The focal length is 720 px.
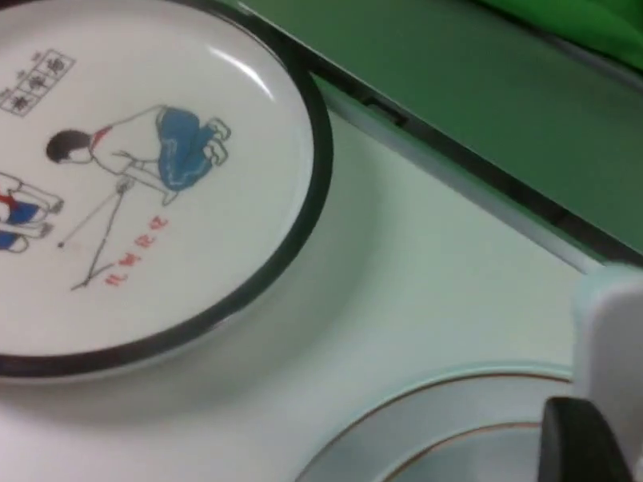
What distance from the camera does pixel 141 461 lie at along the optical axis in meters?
0.245

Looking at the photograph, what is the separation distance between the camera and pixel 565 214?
0.290 m

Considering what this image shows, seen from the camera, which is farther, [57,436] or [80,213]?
[80,213]

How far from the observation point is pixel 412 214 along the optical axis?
29.5cm

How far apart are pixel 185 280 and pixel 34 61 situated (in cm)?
13.1

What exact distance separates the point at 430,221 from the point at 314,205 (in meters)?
0.054

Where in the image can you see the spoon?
(626, 343)

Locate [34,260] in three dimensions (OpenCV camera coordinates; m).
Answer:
(-0.103, 0.008, 0.279)

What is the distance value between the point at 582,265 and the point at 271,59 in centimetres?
15.4

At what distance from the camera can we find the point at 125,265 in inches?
10.88

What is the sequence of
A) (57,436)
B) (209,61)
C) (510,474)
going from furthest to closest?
(209,61), (57,436), (510,474)

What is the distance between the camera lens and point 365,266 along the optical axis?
0.926 feet

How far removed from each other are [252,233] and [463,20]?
0.159 meters

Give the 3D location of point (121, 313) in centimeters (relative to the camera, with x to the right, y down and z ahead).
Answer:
(-6.9, 2.5, 26.1)

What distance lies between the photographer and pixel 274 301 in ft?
0.901

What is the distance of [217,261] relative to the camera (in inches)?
10.68

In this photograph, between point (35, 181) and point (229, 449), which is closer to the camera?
point (229, 449)

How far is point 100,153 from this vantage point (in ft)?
0.999
